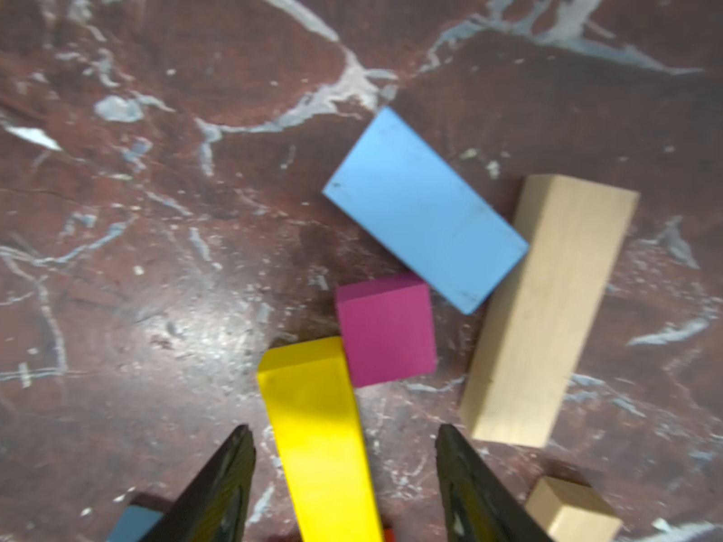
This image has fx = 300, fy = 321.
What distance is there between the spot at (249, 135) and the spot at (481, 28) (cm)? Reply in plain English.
From the spot at (249, 135) to the spot at (481, 28) it is 7.9 centimetres.
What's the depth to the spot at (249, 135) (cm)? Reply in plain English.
The spot at (249, 135) sits 9.5 centimetres from the camera.
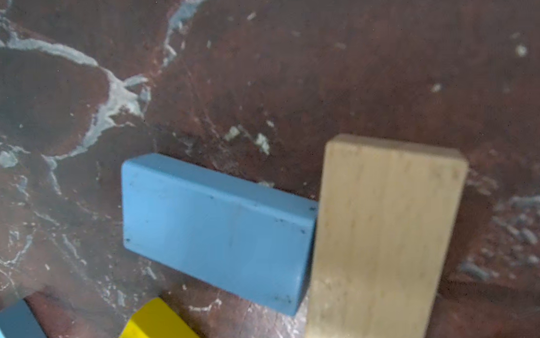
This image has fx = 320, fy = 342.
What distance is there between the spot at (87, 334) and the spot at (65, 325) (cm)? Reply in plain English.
From the spot at (87, 334) to the spot at (65, 325) it is 1.5 centimetres.
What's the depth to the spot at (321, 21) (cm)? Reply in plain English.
The spot at (321, 21) sits 8.4 centimetres from the camera.
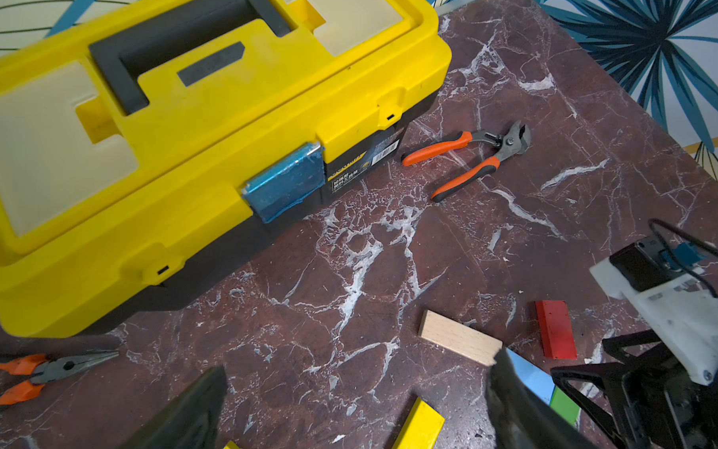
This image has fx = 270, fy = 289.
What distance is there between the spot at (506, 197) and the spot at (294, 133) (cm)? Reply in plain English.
From the spot at (506, 197) to the spot at (294, 133) it is 31.5 centimetres.
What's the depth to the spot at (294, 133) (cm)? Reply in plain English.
The spot at (294, 133) sits 18.4 centimetres from the camera.
